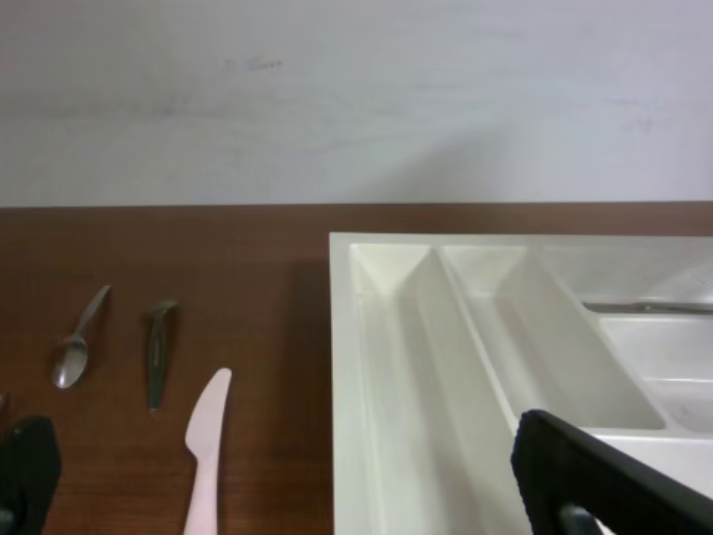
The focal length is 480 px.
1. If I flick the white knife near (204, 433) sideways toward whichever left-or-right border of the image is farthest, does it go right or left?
right
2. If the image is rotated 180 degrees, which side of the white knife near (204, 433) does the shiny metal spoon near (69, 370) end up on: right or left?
right
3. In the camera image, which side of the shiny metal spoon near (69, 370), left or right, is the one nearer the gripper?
right
